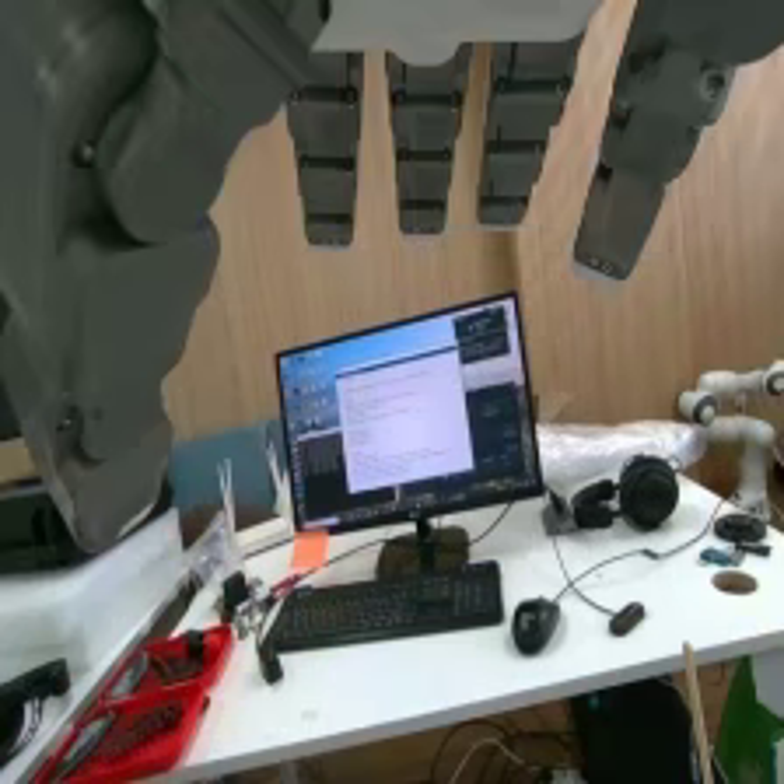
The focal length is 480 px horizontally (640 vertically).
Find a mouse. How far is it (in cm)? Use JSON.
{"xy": [533, 621], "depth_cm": 72.9}
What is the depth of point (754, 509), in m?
2.422
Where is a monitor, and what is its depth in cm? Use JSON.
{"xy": [425, 418], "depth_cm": 102.2}
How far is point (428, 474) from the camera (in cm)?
101.8
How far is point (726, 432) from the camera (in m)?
2.378
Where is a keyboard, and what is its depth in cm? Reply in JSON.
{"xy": [372, 610], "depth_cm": 89.1}
